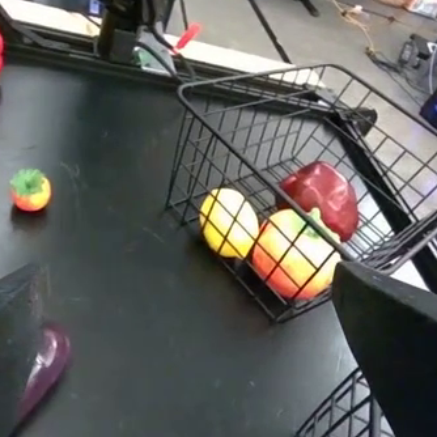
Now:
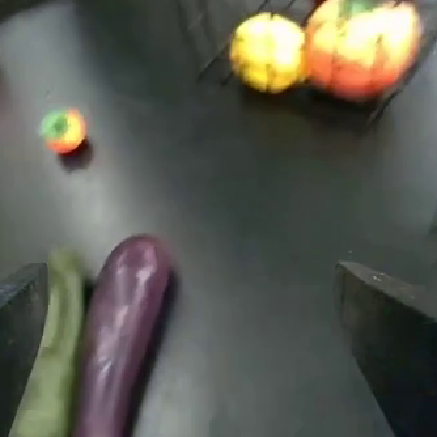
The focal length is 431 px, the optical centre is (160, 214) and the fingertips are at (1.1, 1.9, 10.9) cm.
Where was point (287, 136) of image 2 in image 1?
[213, 296]
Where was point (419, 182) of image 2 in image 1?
[306, 385]
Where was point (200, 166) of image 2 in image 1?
[133, 285]
